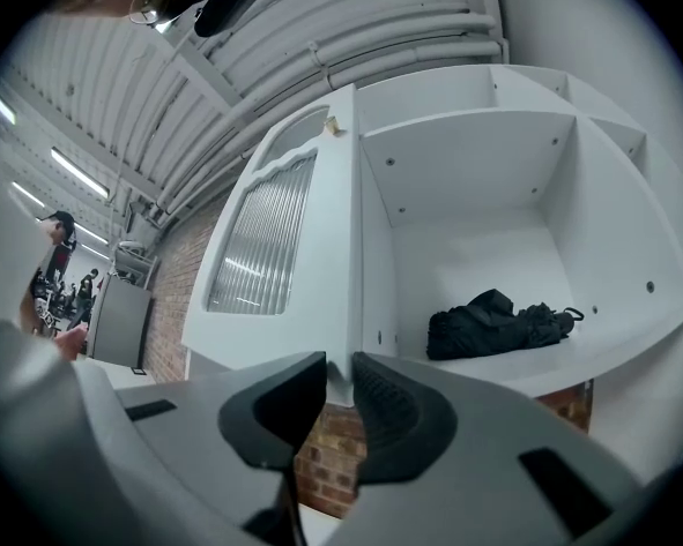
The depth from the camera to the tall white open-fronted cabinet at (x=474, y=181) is two hundred sixty-six millimetres.
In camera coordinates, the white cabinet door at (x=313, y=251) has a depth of one hundred fifty-one millimetres.
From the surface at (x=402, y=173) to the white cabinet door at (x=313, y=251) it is two hundred forty-three millimetres.
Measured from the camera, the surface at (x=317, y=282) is one hundred forty-one millimetres away.
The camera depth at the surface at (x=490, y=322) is two hundred one millimetres.
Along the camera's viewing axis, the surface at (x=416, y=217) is three hundred eighty millimetres out.
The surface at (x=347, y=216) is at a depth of one hundred forty-nine millimetres.
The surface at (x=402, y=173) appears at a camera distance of two hundred seventy-seven millimetres.
